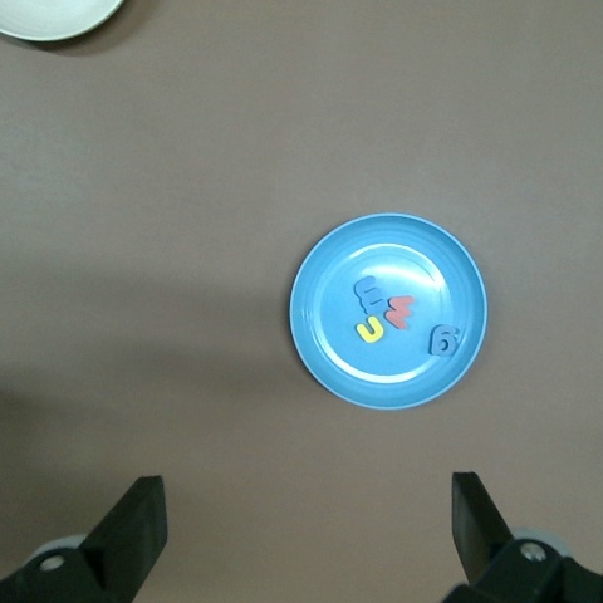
For the blue plate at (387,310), what's the left/right correction for the gripper? Roughly is fine.
=> Right: 61 mm.
Question for the scene: gripper goes 800 mm ahead in its facing direction — is the blue plate still beyond it?
=> No.
For pointing straight at the blue plate, is the needed shift up or down in the camera frame?
=> Up.
